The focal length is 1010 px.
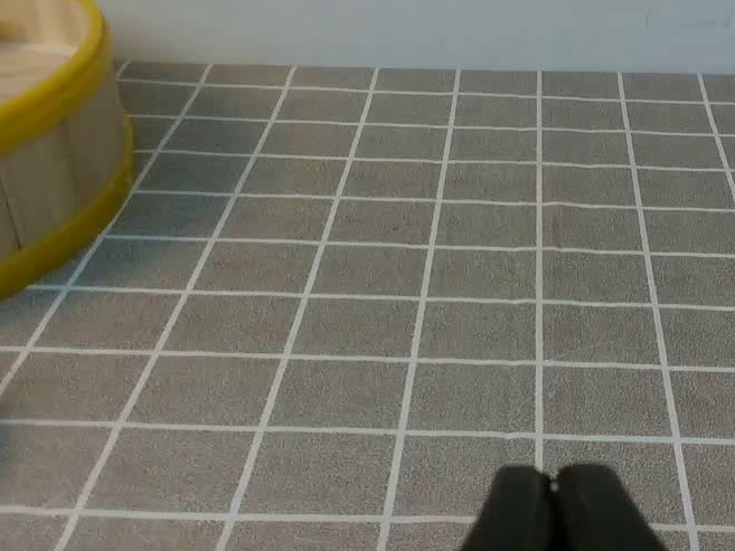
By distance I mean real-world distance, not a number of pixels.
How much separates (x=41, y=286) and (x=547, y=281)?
207mm

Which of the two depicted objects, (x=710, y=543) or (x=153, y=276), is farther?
(x=153, y=276)

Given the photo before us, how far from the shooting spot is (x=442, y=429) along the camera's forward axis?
0.353 meters

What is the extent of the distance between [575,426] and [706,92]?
0.972 ft

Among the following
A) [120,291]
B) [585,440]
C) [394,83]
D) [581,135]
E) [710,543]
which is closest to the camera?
[710,543]

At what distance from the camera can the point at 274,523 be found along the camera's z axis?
1.062 feet

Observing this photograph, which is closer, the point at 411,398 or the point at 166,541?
the point at 166,541

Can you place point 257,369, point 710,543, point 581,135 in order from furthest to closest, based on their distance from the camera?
point 581,135, point 257,369, point 710,543

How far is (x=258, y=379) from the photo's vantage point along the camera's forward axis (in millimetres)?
382

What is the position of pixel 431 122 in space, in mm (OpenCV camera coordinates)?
(34, -83, 550)

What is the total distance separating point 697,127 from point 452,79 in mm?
146

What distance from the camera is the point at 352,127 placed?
1.800ft

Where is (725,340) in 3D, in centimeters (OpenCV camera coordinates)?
(13.9, 2.6, 38.2)

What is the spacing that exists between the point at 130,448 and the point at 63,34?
0.867 ft

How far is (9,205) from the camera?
41.7cm

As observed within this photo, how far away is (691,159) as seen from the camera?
503 mm

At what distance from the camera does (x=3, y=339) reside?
0.413m

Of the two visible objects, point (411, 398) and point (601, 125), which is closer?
point (411, 398)

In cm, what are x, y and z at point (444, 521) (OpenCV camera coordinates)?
(2.4, 7.7, 31.8)

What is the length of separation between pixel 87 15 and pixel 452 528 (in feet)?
0.989

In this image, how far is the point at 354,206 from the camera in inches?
18.98

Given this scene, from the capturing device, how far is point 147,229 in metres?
0.473

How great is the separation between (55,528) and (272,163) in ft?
0.774
